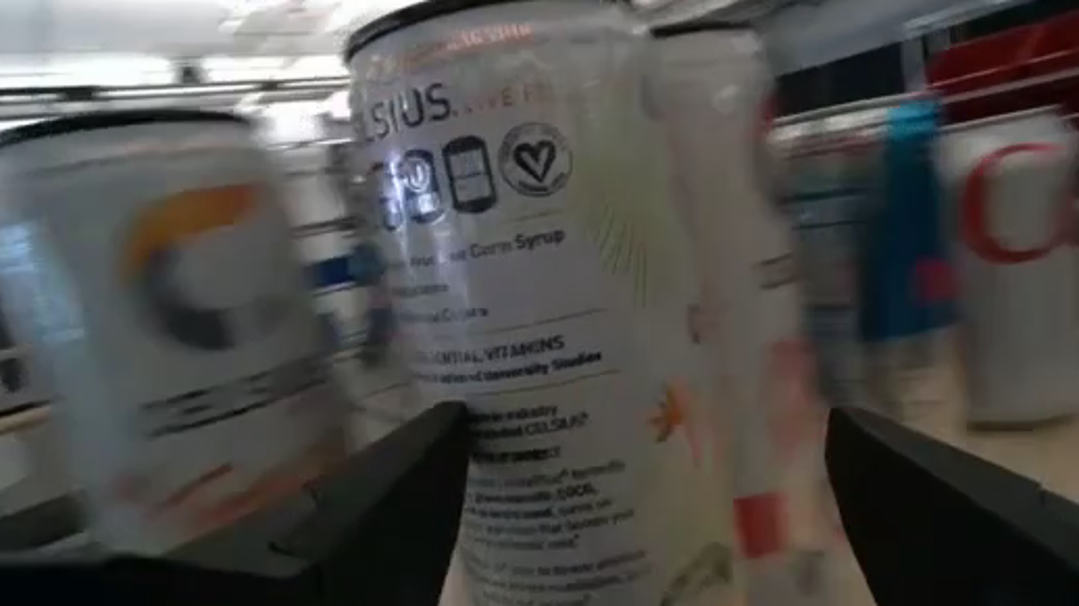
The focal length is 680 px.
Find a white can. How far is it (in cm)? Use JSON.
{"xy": [559, 338], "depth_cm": 10.1}
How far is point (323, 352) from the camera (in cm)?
15.6
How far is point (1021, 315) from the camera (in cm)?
25.4
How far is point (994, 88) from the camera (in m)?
3.82
